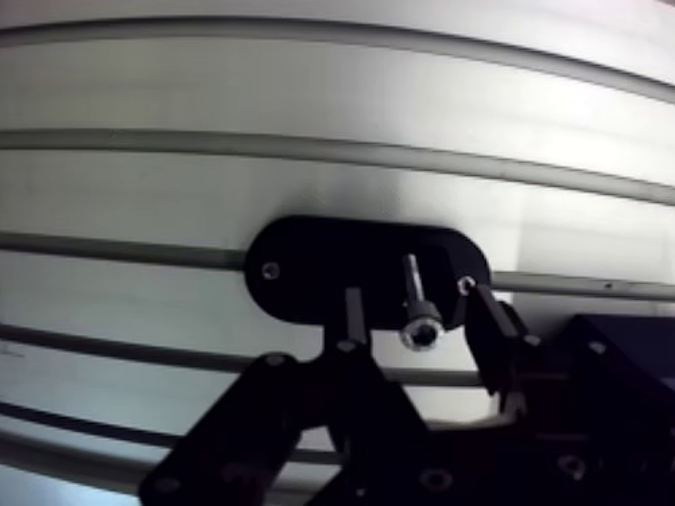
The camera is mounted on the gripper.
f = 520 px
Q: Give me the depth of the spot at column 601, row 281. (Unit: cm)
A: 23.0 cm
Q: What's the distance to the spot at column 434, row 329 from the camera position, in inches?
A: 6.9 in
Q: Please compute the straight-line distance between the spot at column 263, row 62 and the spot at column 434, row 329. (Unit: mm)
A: 124 mm
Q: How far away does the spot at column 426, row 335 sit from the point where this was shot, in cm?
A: 17.6 cm
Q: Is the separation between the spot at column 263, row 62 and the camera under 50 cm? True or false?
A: true
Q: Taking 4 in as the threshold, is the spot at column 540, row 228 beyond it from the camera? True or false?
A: true
